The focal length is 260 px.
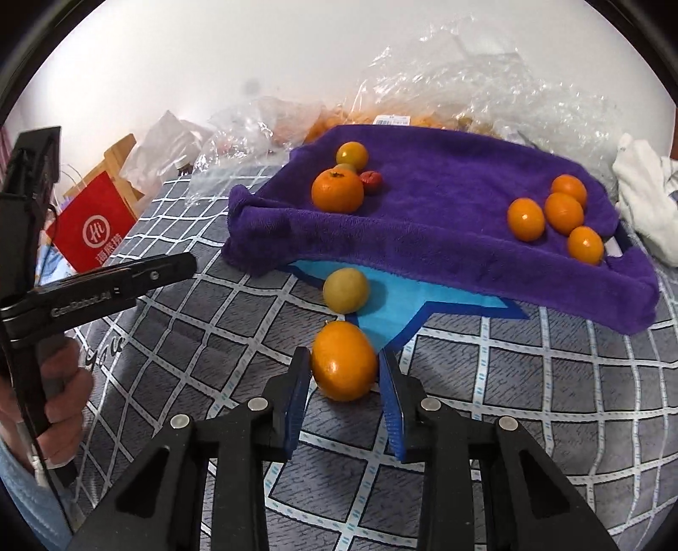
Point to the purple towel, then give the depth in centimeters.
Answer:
(445, 221), 19.0 centimeters

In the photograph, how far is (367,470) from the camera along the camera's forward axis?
98 millimetres

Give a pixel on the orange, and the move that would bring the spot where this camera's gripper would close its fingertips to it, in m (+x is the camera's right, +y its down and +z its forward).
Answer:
(344,360), offset (-0.001, -0.006, -0.023)

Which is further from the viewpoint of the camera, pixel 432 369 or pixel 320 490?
pixel 432 369

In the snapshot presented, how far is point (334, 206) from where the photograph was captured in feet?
0.645

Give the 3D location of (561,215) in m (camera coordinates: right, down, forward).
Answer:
(0.181, -0.061, 0.155)

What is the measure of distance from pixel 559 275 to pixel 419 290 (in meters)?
0.093

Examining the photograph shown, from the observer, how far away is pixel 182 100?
1.455ft

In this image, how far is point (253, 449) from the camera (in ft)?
0.194

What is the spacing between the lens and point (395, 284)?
163 mm

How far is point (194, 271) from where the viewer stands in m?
0.160

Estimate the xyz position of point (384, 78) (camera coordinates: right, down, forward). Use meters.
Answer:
(0.063, -0.328, 0.305)

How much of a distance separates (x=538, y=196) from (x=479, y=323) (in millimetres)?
178

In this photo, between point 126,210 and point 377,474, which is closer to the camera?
point 377,474

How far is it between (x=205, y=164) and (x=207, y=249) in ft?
0.611

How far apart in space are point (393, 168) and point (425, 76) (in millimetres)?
211

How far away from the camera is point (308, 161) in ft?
0.797

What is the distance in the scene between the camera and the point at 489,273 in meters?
0.137
